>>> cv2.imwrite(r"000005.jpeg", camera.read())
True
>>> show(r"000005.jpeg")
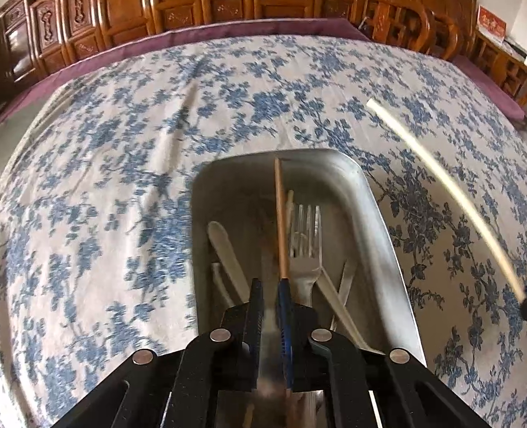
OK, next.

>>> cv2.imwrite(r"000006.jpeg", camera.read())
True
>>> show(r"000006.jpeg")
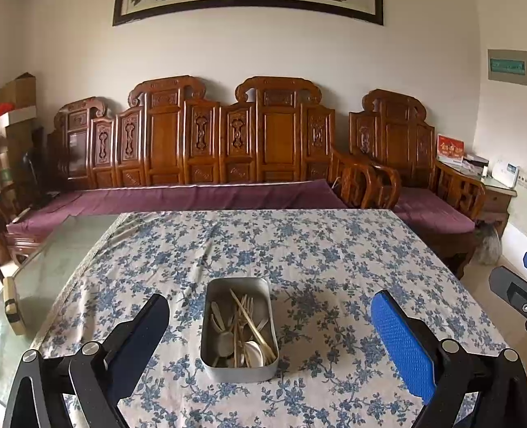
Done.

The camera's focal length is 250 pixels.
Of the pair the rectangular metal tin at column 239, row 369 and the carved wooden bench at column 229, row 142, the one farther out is the carved wooden bench.
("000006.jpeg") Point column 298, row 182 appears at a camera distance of 148.6 centimeters.
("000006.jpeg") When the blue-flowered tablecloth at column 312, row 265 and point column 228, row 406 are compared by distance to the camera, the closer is point column 228, row 406.
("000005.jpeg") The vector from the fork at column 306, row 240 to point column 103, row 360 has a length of 19.2 centimeters.
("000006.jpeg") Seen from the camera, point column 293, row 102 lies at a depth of 140.8 centimeters.
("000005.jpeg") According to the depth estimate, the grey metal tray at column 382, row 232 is 14.7 centimeters from the camera.
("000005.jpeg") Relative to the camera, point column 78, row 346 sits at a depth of 14.9 centimeters.
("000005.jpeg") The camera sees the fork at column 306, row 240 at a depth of 18.6 centimeters.
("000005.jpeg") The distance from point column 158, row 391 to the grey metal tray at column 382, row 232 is 14.6 centimeters.
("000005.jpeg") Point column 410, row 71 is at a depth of 38.7 centimeters.
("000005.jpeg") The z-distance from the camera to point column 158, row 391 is 5.9 centimeters.
